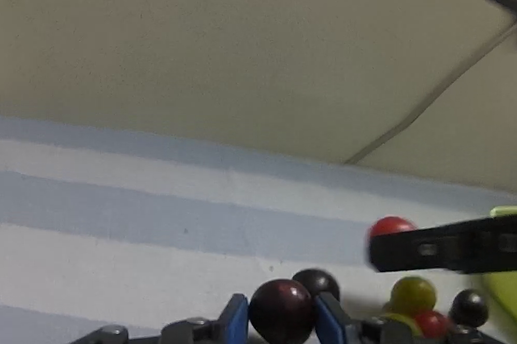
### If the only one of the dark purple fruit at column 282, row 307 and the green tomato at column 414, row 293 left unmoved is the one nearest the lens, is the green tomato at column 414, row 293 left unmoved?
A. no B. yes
A

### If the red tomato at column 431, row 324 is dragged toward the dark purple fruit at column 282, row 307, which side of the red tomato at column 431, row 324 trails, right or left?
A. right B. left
A

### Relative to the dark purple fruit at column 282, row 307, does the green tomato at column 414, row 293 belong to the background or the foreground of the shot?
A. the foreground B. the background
B

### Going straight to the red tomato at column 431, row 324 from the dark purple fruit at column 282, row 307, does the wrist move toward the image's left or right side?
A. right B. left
A

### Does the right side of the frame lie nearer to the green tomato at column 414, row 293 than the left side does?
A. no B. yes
B

